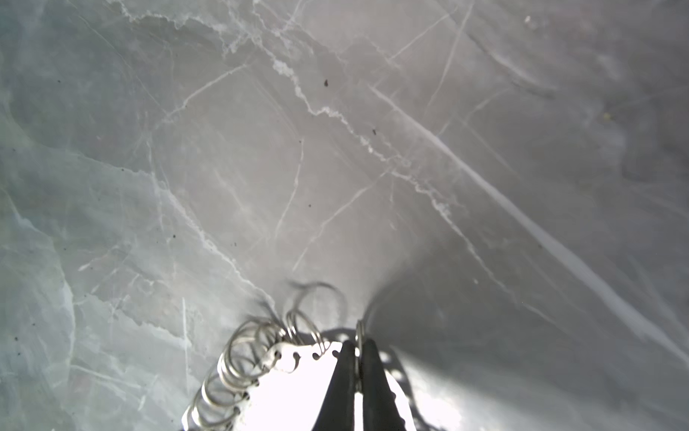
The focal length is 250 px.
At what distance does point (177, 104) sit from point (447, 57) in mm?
133

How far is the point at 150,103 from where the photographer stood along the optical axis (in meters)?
0.141

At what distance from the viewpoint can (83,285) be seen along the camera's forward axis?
0.169 m

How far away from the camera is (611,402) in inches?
3.20

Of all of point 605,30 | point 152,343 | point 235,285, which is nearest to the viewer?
point 605,30

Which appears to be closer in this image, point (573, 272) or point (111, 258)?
point (573, 272)

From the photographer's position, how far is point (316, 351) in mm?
117

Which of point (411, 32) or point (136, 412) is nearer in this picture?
point (411, 32)

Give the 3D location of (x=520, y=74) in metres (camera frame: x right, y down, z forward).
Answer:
(0.062, -0.046, 0.084)

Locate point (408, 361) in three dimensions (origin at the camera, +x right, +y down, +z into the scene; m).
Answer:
(0.026, 0.056, 0.103)

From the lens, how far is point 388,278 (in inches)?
4.08

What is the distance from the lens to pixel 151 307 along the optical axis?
15.0 cm

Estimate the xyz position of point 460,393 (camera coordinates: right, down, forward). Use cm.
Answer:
(4.5, 6.5, 9.7)

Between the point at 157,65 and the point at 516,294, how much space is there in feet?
0.647

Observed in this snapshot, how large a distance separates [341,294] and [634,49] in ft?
0.424

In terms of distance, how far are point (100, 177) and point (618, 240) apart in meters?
0.250

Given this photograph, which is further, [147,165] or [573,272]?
[147,165]

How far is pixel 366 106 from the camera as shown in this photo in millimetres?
102

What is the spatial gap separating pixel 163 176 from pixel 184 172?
0.015 m

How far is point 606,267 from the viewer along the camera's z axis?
0.079 metres

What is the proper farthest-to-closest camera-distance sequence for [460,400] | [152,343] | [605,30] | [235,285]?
[152,343]
[235,285]
[460,400]
[605,30]

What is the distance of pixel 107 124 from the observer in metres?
0.153

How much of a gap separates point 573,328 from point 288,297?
4.35 inches
